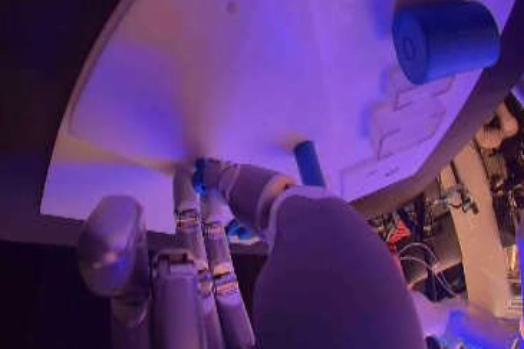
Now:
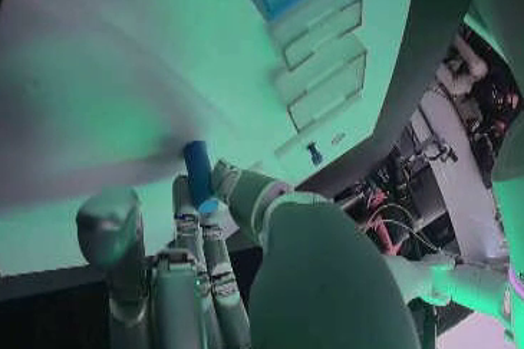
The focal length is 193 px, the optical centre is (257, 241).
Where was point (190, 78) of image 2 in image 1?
[327, 86]
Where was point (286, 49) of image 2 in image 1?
[399, 94]
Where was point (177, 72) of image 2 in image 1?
[323, 77]
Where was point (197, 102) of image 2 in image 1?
[321, 108]
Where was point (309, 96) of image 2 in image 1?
[399, 134]
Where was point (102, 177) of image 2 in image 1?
[213, 141]
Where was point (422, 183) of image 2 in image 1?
[443, 228]
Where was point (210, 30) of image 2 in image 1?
[358, 56]
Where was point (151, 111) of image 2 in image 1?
[288, 99]
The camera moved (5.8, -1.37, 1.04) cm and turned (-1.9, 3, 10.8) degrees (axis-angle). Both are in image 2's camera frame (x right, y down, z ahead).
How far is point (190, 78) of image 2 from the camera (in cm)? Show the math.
Match in image 1: (327, 86)
Lens distortion: too large to triangulate
Estimated depth ≈ 8.6 cm
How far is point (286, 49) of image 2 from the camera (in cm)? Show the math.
Match in image 1: (399, 94)
Lens distortion: too large to triangulate
Estimated depth ≈ 8.7 cm
